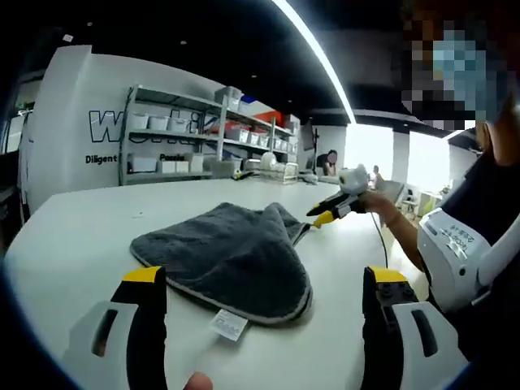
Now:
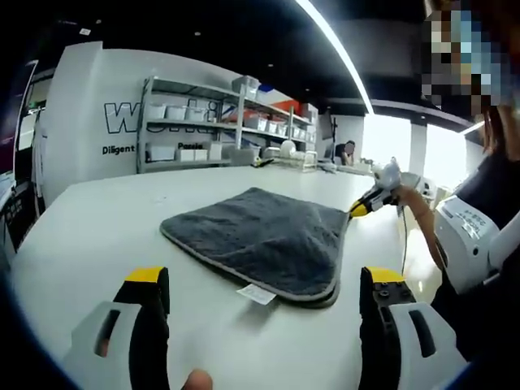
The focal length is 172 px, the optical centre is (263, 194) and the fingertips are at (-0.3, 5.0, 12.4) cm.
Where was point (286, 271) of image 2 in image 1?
[255, 292]
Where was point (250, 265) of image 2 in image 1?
[219, 288]
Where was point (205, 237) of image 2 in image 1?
[173, 259]
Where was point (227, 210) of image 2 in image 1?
[197, 228]
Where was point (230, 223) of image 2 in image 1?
[199, 243]
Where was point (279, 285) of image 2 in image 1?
[250, 308]
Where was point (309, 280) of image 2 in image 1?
[279, 300]
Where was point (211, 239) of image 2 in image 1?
[180, 260]
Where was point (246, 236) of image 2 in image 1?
[216, 256]
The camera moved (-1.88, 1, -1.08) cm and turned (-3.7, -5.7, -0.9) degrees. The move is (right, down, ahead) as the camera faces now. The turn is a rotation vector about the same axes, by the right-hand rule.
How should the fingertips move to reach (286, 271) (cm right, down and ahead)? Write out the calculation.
Same point in image 1: (255, 292)
Lens distortion: too large to triangulate
Depth by eye ≈ 19.1 cm
Right of the camera ≈ 2.8 cm
Down from the camera ≈ 9.3 cm
Offset = (right, down, depth) - fingertips = (2.8, 9.3, 19.1) - (-0.3, 5.0, 12.4) = (3.1, 4.3, 6.7) cm
Is that point where the fingertips would close? no
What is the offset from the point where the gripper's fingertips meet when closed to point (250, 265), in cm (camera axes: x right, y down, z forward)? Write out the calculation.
Same point in image 1: (219, 288)
Lens distortion: too large to triangulate
Depth by eye ≈ 19.7 cm
Right of the camera ≈ -1.5 cm
Down from the camera ≈ 8.7 cm
Offset = (right, down, depth) - fingertips = (-1.5, 8.7, 19.7) - (-0.3, 5.0, 12.4) = (-1.2, 3.7, 7.3) cm
Is that point where the fingertips would close? no
